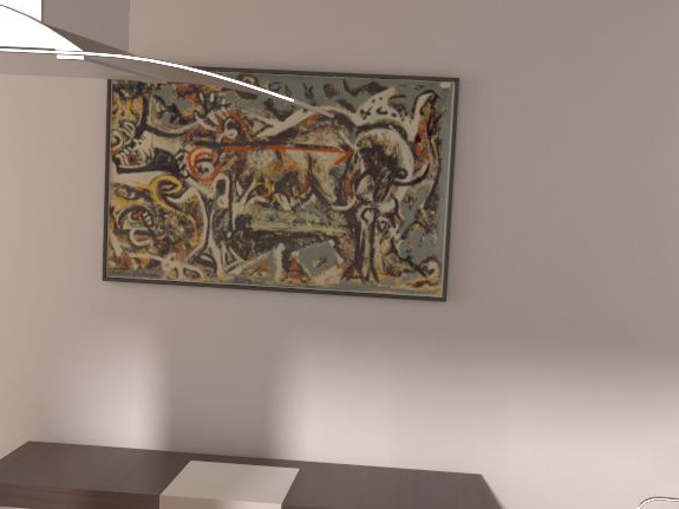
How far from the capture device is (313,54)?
378 centimetres

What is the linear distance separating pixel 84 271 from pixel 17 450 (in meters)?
0.70

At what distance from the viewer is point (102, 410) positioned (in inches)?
156

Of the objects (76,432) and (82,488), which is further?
(76,432)

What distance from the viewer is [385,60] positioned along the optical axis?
3749 millimetres

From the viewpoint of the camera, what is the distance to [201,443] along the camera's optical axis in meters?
3.95

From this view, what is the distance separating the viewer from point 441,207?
12.3 feet

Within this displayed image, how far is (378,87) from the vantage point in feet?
12.3

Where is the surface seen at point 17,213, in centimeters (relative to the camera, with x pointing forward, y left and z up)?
(395, 120, 15)

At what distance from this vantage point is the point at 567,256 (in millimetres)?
3738

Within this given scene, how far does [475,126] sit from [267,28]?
83 centimetres

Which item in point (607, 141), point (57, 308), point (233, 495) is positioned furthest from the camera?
point (57, 308)

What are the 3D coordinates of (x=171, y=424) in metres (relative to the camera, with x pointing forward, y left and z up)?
(3.95, 0.63, -0.64)

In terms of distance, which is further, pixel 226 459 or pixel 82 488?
pixel 226 459

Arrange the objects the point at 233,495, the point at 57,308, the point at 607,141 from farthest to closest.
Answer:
the point at 57,308 > the point at 607,141 > the point at 233,495

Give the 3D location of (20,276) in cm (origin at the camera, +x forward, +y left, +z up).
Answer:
(397, 120, -8)

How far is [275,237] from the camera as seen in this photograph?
3832 millimetres

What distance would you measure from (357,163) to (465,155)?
1.28ft

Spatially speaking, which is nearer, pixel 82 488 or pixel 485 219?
pixel 82 488

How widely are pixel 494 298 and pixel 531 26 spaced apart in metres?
0.97

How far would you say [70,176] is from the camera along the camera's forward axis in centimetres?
391

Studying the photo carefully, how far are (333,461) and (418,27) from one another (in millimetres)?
1614

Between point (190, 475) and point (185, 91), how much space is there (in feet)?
4.50
